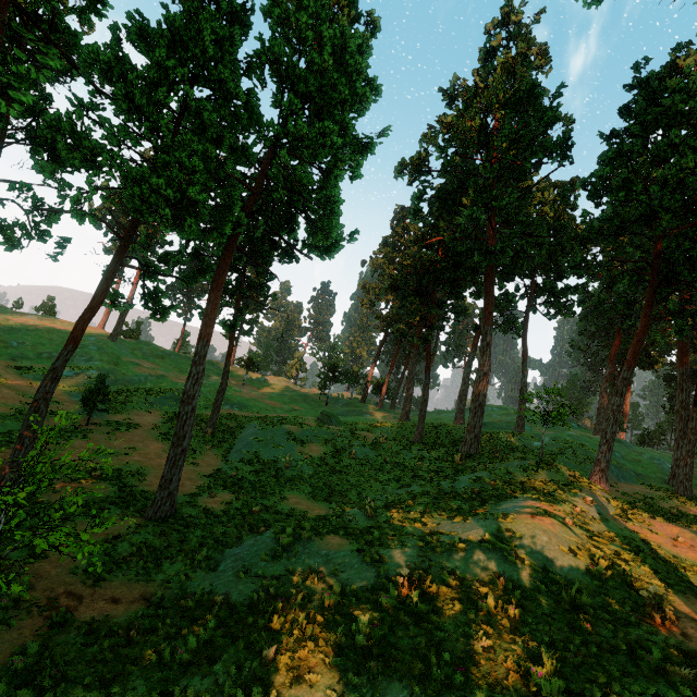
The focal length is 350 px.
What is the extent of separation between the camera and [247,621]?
29.0 feet

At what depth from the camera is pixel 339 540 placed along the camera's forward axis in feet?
39.8

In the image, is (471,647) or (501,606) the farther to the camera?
(501,606)

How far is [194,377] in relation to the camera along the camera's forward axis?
1533 centimetres

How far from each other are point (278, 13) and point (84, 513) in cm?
2246

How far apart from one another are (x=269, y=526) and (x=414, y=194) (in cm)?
3357

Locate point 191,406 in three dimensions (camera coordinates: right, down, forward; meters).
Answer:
(-6.84, 2.53, 15.16)

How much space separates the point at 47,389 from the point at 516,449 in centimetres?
3325

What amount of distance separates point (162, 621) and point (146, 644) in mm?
1082

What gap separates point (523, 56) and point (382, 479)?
3922cm

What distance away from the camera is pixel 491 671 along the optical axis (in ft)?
21.3

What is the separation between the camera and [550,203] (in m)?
41.3

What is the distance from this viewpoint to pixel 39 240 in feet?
60.5

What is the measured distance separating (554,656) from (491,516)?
679 cm

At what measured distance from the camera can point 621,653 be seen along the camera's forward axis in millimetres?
7008

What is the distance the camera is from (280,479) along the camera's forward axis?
20.0 meters

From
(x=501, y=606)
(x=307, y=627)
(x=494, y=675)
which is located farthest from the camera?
(x=501, y=606)

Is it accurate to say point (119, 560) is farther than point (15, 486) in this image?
Yes

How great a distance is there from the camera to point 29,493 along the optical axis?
14.2 metres

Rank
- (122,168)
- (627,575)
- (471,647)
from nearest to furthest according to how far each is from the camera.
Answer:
(471,647) → (627,575) → (122,168)

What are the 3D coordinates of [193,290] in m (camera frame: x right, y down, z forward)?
(-29.89, -11.22, 67.12)

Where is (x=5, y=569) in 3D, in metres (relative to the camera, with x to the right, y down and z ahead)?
(-9.95, 6.41, 10.12)
